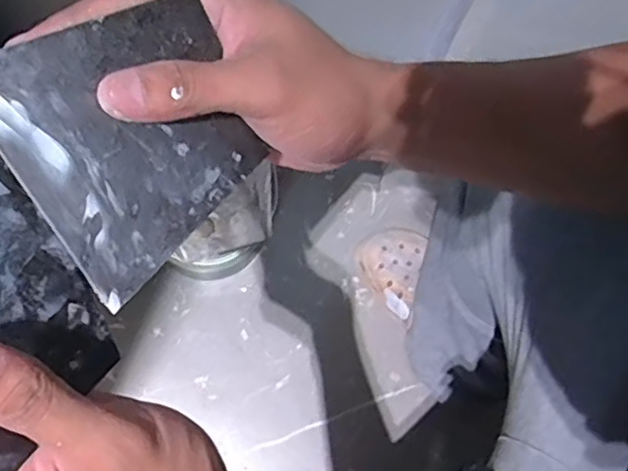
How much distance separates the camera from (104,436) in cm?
20.0

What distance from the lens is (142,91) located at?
0.756ft

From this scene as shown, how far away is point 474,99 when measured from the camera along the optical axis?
11.98 inches

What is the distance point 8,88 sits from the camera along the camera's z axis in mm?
214

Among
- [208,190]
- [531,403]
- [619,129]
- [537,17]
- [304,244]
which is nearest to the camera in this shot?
[208,190]

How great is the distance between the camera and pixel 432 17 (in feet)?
1.988

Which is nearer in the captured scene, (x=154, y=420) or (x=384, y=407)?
(x=154, y=420)

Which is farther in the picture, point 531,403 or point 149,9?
point 531,403

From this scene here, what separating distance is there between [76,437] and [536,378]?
0.302 meters

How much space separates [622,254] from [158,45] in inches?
13.68

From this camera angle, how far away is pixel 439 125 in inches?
12.01

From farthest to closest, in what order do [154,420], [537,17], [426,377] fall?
[426,377] → [537,17] → [154,420]

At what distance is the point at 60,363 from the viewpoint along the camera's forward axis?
22.4cm

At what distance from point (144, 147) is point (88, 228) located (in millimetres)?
40

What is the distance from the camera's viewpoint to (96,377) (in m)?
0.239

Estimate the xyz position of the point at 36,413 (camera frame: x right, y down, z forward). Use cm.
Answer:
(-8.9, 5.7, 19.3)

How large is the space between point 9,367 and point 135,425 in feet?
0.154

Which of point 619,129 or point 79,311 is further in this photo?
point 619,129

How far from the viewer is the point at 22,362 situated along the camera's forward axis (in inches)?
7.60

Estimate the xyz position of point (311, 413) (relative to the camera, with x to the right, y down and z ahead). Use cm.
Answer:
(-0.7, 23.2, 82.4)

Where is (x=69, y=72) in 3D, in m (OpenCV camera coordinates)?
(-0.093, -0.062, 0.226)

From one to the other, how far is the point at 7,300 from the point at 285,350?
2.139 ft

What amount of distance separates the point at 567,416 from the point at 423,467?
0.456 m
